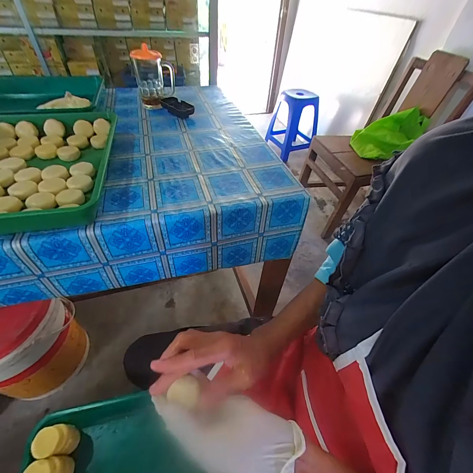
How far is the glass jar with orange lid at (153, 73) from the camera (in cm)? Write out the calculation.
Edge pixels: (142, 42), (160, 108)
Real span ≈ 19.8 cm
Span in the image = √((160 - 142)² + (108 - 42)²) = 68 px
Focal length ≈ 240 px
Depth = focal length · real span / span in the image = 240 · 19.8 / 68 = 69.9 cm
